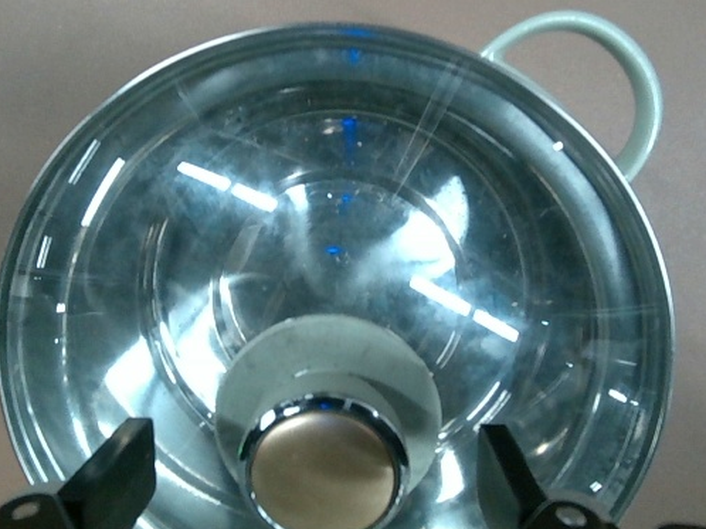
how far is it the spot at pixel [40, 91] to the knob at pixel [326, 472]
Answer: 283 mm.
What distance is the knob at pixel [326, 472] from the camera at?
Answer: 137 mm.
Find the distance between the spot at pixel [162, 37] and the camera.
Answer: 298 mm.
